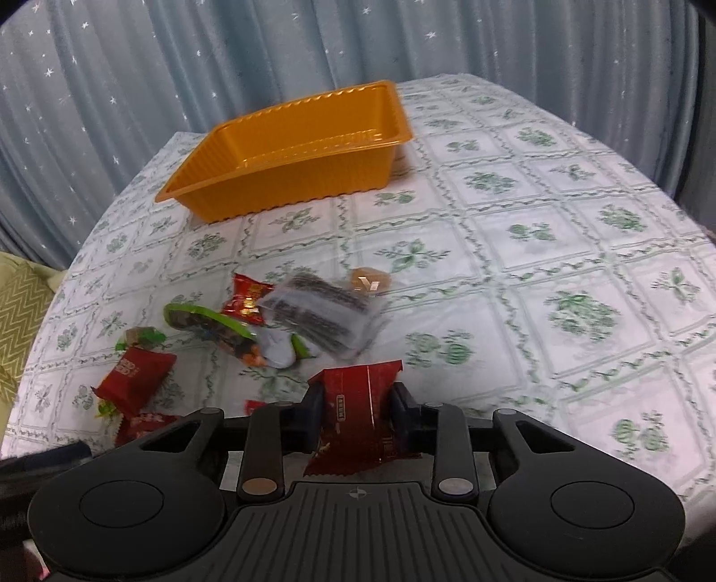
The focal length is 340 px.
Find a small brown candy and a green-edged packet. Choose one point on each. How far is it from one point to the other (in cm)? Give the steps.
Small brown candy: at (369, 280), depth ≈ 21.2 cm
Green-edged packet: at (211, 324), depth ≈ 20.6 cm
Gap across the image ≈ 10.8 cm
Depth gap = 21.2 - 20.6 = 0.6 cm
Straight-line distance = √(gap across the image² + depth gap²) = √(10.8² + 0.6²) = 10.8 cm
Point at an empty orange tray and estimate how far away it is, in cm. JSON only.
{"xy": [215, 147], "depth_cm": 40.3}
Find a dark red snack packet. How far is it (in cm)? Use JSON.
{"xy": [358, 403], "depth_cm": 12.8}
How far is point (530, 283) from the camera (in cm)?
20.7
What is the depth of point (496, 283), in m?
0.213
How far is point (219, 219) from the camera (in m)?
0.350
